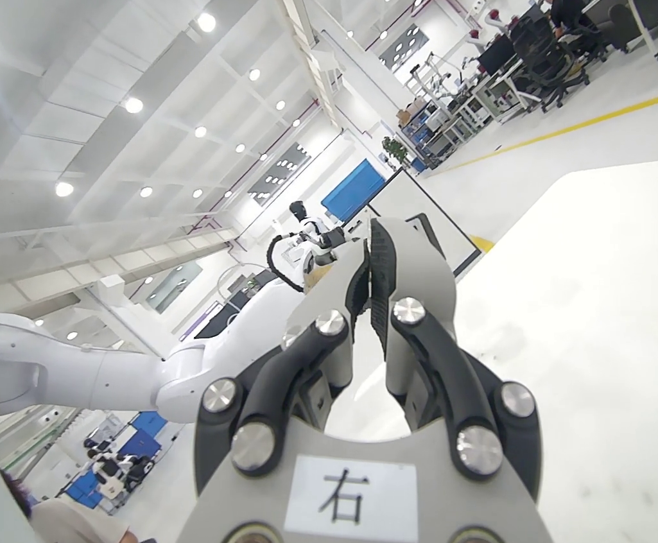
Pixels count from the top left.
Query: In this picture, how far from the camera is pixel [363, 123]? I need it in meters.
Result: Roughly 6.25 metres
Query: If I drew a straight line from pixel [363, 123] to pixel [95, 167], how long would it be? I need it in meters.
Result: Roughly 4.82 metres
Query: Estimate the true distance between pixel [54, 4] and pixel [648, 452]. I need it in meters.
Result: Roughly 4.09 metres
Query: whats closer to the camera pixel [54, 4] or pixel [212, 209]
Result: Pixel [54, 4]
